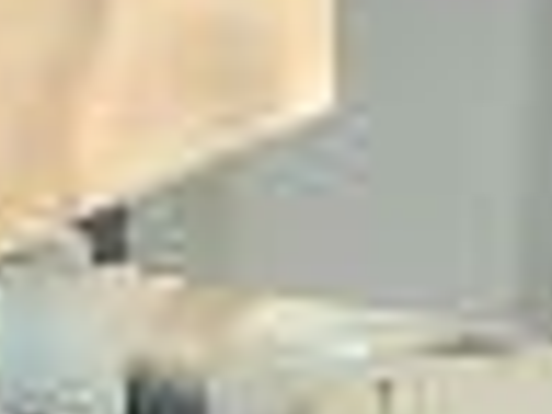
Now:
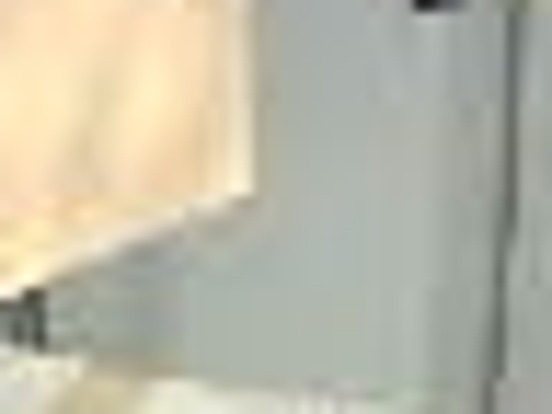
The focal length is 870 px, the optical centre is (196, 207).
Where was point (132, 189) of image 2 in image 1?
[222, 93]
